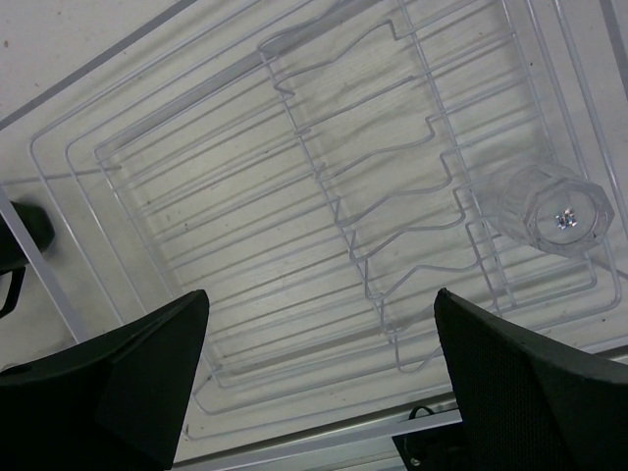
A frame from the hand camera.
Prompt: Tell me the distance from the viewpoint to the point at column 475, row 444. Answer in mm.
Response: About 111 mm

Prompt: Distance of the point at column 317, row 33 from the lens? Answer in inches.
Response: About 12.4 in

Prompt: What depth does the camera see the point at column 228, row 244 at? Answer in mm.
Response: About 381 mm

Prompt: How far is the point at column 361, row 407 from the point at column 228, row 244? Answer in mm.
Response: About 216 mm

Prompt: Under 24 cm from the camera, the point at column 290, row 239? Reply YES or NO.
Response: NO

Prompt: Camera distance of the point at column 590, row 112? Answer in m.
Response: About 0.287 m

